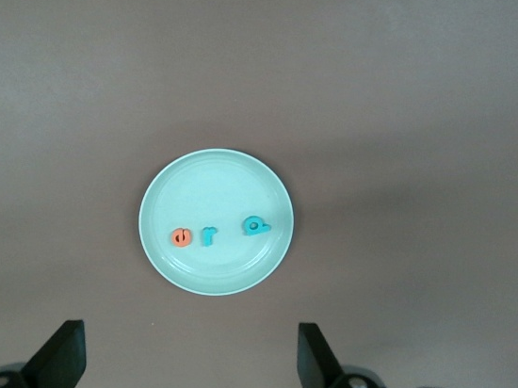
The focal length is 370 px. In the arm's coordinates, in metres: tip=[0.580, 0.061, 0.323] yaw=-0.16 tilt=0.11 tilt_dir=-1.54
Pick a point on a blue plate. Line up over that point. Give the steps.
Blue plate: pixel (218, 216)
Where the gripper would land: (202, 189)
Offset right in the picture ≈ 0.019 m
Offset up in the picture ≈ -0.037 m
Picture right, in the arm's axes = (cos(yaw), sin(yaw)) = (cos(-0.16), sin(-0.16)) = (0.987, -0.159)
Picture up, in the arm's axes = (-sin(yaw), cos(yaw)) = (0.159, 0.987)
Move = offset right × picture right + offset up × picture up = 0.019 × (0.987, -0.159) + (-0.037) × (0.159, 0.987) = (0.013, -0.040) m
Goal = tip + move = (0.580, 0.061) + (0.013, -0.040) = (0.593, 0.021) m
Length of the move = √(0.013² + (-0.040)²) = 0.042 m
Lined up already (within 0.02 m)? 0.042 ≥ 0.02, so no
